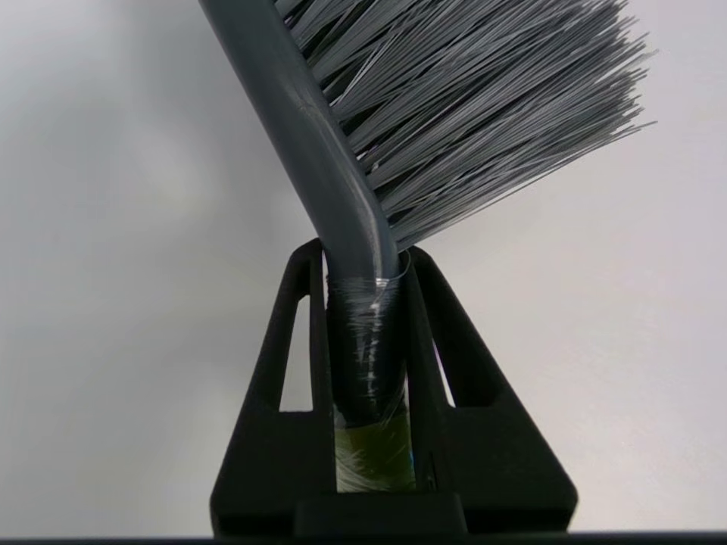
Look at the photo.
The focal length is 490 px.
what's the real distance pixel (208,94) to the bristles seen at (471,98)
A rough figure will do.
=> approximately 14 centimeters
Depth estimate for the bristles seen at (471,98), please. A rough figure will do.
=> approximately 12 centimeters
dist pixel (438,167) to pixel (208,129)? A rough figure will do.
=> approximately 13 centimeters
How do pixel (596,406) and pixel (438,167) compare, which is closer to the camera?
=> pixel (438,167)
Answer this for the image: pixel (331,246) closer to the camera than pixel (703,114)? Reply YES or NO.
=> YES
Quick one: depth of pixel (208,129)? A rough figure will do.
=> approximately 21 centimeters
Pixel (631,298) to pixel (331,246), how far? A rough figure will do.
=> approximately 15 centimeters
